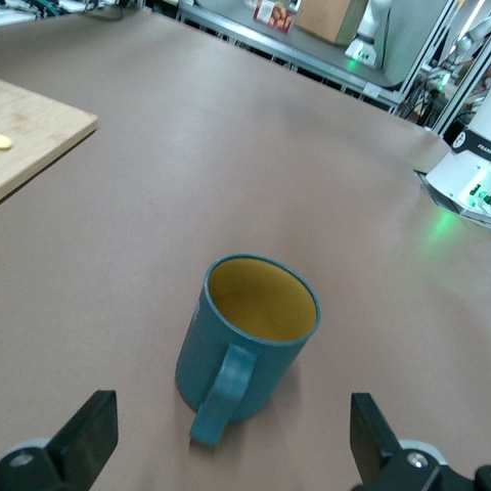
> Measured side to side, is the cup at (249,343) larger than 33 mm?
Yes
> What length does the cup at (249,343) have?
Approximately 11.7 cm
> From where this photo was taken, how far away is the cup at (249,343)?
Approximately 22.3 cm
